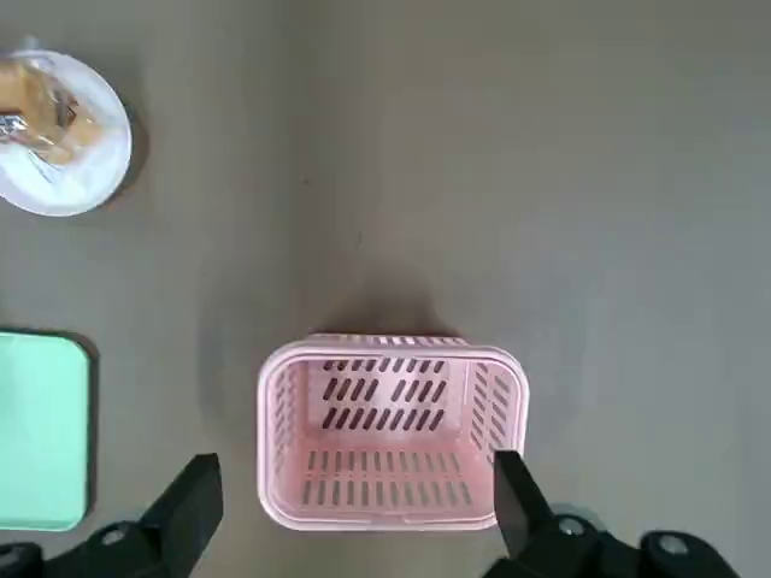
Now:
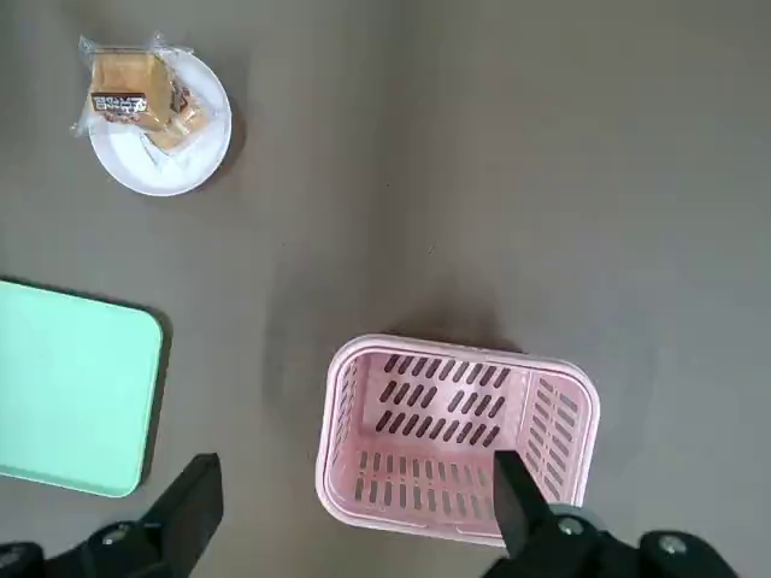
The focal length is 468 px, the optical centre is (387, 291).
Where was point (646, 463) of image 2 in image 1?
[583, 425]
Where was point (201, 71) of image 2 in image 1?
[88, 77]
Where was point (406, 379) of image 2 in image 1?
[347, 375]
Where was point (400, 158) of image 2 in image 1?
[314, 153]
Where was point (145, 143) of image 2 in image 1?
[35, 161]
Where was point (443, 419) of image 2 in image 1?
[388, 409]
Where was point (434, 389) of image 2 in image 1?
[375, 381]
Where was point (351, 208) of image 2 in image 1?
[270, 210]
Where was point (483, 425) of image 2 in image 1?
[427, 410]
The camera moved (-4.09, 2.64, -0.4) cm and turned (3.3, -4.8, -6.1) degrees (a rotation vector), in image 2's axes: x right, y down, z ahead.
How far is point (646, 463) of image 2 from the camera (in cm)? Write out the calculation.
Match in image 1: (583, 425)
Lens distortion: small
With the camera's turn undone = (583, 425) rotated by (-3.3, 4.8, 6.1) degrees = (617, 484)
Shift in x = 617 - 646 = -29 px
Pixels from centre = 617 - 387 = 230 px
Depth = (focal length * move right - pixels from centre * move ahead) / shift = (468 * (-4.09) - 230 * (-0.4)) / (-29) = (-1914.12 - (-92)) / (-29) = -1822.12 / (-29) = 62.8 cm
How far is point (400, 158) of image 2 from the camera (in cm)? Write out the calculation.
Match in image 1: (314, 153)
Lens distortion: small
With the camera's turn undone = (314, 153) rotated by (-3.3, 4.8, 6.1) degrees = (368, 178)
Shift in x = 368 - 400 = -32 px
Pixels from centre = 368 - 387 = -19 px
Depth = (focal length * move right - pixels from centre * move ahead) / shift = (468 * (-4.09) - (-19) * (-0.4)) / (-32) = (-1914.12 - 7.6) / (-32) = -1921.72 / (-32) = 60.1 cm
